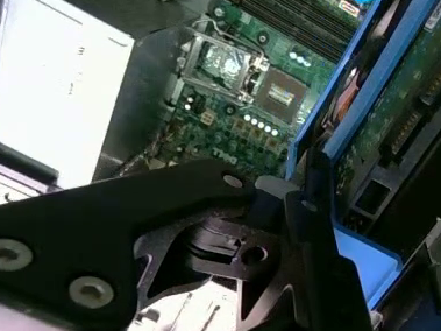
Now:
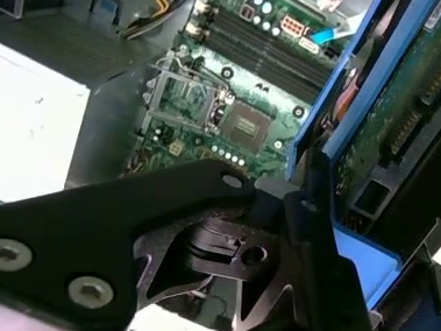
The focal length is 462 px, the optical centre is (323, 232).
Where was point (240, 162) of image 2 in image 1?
[273, 132]
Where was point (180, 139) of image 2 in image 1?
[212, 108]
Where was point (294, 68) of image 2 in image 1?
[333, 32]
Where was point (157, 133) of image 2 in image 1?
[189, 101]
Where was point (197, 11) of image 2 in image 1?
out of view
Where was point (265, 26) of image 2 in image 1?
out of view
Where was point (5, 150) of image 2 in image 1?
[43, 106]
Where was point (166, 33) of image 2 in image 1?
out of view
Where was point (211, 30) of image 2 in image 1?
out of view
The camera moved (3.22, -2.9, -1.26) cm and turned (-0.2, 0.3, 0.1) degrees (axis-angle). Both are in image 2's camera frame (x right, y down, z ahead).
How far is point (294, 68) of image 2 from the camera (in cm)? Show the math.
Match in image 1: (333, 32)
Lens distortion: small
Without the rotation = (333, 32) rotated by (0.2, -0.3, -0.1) degrees = (330, 30)
Parallax in y = 30 - 68 = -38 px
Pixels from centre = 30 - 232 = -202 px
Depth = (focal length * move down - pixels from centre * move ahead) / parallax = (462 * (-2.9) - (-202) * (-1.26)) / (-38) = (-1339.8 - 254.52) / (-38) = -1594.32 / (-38) = 42.0 cm
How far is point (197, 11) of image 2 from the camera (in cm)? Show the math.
Match in image 1: out of view, so can't triangulate
Estimated depth: about 39.2 cm
